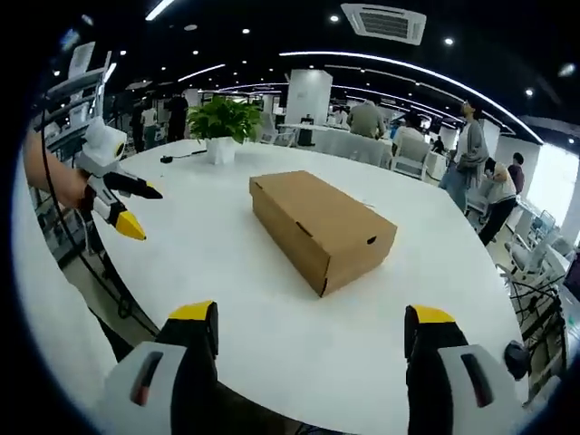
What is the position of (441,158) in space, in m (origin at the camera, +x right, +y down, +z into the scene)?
(3.978, -1.851, 4.250)

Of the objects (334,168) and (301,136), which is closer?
(334,168)

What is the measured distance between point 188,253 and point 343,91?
7020 mm

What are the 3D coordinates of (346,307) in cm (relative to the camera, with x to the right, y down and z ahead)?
(6.5, 13.1, 26.8)

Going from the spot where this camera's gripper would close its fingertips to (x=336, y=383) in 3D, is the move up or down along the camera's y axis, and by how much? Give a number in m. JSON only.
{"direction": "down", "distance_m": 0.138}

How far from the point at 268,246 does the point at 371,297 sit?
216mm

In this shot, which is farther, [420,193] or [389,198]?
[420,193]

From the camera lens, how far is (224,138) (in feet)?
2.424

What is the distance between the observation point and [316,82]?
178.46 inches

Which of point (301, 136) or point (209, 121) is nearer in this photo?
point (209, 121)

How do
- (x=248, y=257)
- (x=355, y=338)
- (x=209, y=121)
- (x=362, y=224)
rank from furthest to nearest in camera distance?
(x=209, y=121) > (x=248, y=257) > (x=362, y=224) > (x=355, y=338)

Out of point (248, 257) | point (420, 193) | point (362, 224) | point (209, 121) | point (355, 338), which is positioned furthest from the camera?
point (420, 193)

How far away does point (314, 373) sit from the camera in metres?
0.177

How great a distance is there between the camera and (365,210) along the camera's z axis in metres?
0.339

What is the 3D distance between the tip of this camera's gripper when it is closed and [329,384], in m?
0.144

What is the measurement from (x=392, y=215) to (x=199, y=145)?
140.8 centimetres

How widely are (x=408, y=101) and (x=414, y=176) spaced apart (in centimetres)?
501.1

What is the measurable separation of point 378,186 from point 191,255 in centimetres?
72.7

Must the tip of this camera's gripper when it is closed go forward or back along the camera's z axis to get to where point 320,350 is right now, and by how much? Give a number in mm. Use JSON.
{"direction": "forward", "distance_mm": 78}

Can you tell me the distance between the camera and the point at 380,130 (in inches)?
100.41

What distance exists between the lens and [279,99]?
17.629 feet

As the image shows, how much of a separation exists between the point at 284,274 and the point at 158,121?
717.4 centimetres

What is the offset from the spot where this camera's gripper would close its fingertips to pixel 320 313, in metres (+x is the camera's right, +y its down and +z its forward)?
(0.012, 0.078, 0.130)

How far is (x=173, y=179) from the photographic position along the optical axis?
626mm

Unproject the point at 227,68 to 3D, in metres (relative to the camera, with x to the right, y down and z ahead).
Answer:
(-2.335, -4.647, 4.009)

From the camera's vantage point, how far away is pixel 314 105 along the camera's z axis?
4908 mm

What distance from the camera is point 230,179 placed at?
25.66 inches
